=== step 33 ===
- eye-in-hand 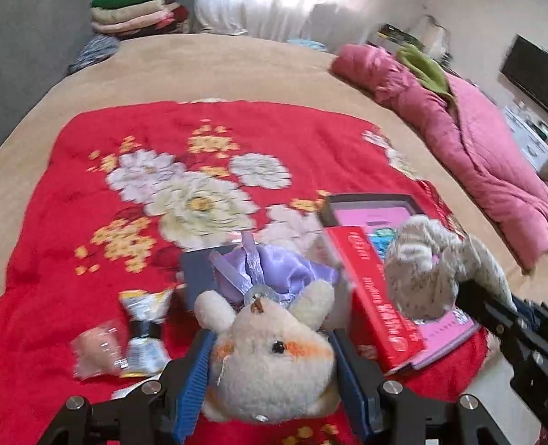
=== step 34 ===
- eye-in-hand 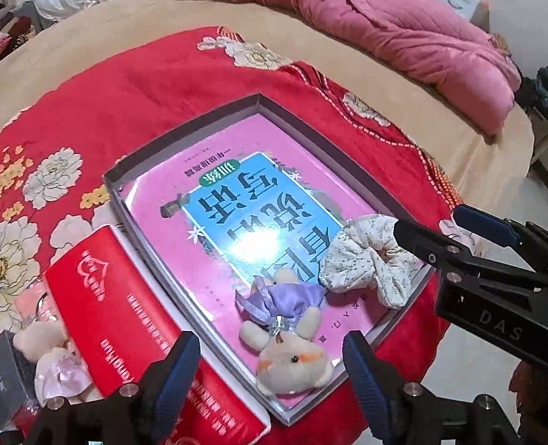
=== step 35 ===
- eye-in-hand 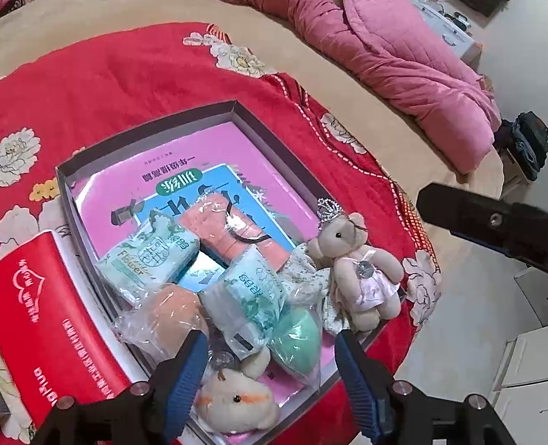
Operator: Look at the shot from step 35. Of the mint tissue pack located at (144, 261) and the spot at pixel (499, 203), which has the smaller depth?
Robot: The spot at pixel (499, 203).
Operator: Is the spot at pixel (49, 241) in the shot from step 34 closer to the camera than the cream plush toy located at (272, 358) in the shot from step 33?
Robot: No.
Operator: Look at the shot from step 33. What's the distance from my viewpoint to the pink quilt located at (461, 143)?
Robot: 0.765 meters.
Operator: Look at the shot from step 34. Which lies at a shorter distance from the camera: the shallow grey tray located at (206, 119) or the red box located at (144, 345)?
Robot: The red box.
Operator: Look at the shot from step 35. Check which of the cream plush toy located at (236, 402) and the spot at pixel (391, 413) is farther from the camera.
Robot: The cream plush toy located at (236, 402).
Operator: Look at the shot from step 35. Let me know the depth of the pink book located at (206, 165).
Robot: 0.281 meters.
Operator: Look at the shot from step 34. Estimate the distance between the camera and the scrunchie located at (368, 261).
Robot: 0.218 meters.
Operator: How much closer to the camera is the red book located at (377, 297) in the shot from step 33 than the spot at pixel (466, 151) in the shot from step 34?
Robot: 0.126 meters.
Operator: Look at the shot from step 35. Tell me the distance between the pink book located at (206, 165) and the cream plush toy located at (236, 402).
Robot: 0.230 meters.
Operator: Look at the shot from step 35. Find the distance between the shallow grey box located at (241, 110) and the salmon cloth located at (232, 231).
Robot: 0.170 meters.
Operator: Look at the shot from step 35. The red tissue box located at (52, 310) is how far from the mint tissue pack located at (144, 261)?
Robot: 0.084 meters.
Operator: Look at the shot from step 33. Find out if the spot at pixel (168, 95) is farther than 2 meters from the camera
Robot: No.
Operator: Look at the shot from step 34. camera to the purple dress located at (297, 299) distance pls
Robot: 0.203 meters.
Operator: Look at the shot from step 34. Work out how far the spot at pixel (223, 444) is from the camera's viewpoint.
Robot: 0.107 meters.
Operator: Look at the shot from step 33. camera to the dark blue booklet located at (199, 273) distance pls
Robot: 0.270 meters.
